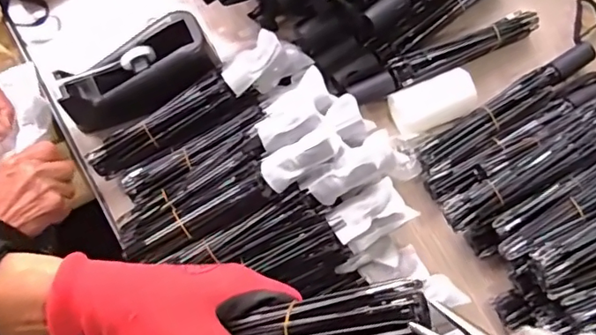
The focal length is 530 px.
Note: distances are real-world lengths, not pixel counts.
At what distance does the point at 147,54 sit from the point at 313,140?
0.785 feet

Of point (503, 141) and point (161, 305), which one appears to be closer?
point (161, 305)

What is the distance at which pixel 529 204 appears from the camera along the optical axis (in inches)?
24.79

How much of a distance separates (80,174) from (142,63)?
172 mm

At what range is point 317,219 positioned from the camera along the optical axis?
59.2cm

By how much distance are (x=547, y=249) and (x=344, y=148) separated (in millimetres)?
248

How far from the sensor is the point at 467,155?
2.222 ft

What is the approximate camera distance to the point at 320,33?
2.261 feet

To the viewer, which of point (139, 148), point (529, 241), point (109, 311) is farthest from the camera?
point (139, 148)

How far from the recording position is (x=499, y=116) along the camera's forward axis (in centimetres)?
68.8

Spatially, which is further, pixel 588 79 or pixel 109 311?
pixel 588 79

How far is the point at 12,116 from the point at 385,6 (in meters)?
0.481

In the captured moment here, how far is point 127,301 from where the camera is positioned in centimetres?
30.1

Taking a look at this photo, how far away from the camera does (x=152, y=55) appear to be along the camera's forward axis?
0.647 meters

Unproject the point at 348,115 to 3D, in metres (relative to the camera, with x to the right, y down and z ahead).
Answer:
(0.061, -0.063, 0.637)

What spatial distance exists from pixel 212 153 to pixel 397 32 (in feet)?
0.955

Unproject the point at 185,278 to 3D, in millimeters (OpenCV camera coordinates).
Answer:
(-67, 66, 318)

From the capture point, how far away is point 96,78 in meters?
0.645

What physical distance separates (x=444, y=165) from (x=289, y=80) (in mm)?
230

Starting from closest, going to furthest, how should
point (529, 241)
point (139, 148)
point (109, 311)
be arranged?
point (109, 311)
point (529, 241)
point (139, 148)

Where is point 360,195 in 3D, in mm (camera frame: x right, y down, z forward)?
(72, 32, 618)

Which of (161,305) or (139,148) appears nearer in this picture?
(161,305)

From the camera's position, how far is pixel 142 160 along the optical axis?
0.666m
